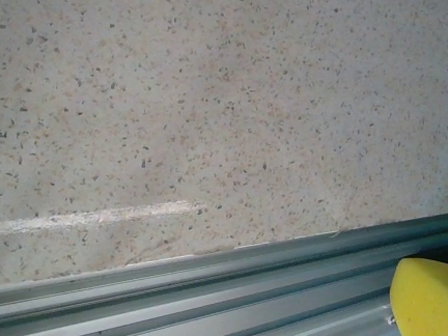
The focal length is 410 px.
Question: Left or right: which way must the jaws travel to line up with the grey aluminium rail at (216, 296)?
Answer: right

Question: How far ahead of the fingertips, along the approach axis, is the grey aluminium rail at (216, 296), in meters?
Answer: ~0.148 m

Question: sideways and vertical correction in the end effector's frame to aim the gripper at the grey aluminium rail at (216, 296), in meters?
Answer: right: 0.020 m, down: 0.179 m

